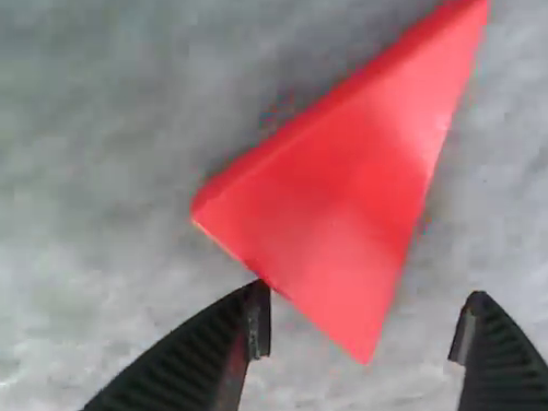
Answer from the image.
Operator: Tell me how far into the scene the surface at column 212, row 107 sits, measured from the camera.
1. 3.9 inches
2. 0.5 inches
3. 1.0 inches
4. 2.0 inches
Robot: 1
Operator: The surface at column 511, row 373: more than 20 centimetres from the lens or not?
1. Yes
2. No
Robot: 2
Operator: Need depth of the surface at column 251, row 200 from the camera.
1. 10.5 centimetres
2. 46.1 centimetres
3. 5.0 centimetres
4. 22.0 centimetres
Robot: 1
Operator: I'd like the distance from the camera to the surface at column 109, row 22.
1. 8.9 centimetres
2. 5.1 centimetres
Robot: 1
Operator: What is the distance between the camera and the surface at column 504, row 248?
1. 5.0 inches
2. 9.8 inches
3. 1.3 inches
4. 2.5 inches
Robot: 1
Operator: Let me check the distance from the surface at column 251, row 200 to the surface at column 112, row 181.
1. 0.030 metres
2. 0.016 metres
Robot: 1
